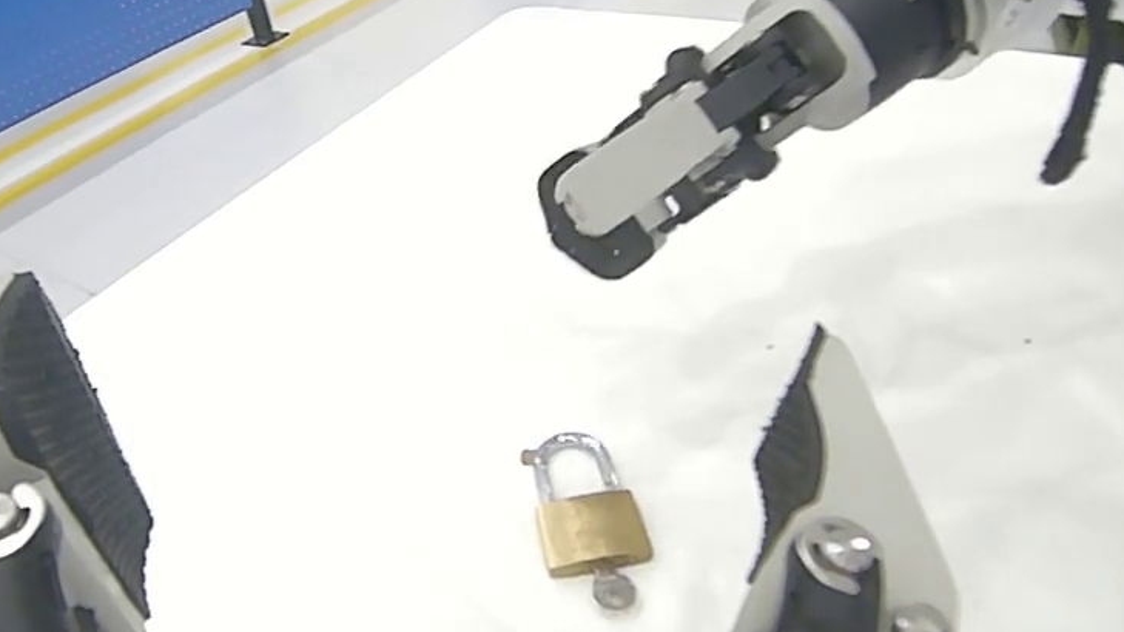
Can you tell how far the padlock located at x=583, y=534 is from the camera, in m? 0.317
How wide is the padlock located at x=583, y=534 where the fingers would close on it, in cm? 4.2
